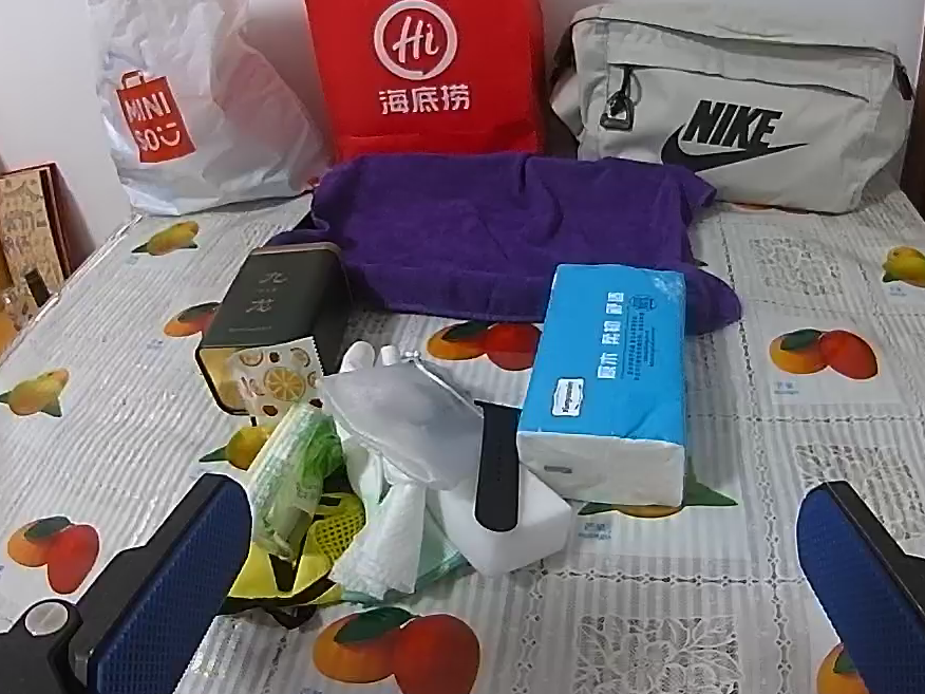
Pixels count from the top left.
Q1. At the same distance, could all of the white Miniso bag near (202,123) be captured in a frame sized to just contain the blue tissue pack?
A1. no

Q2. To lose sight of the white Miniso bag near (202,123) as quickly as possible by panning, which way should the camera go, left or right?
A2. right

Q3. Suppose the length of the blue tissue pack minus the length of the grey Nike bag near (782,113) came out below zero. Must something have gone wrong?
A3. no

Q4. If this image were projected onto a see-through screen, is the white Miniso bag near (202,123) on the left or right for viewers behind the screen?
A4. right

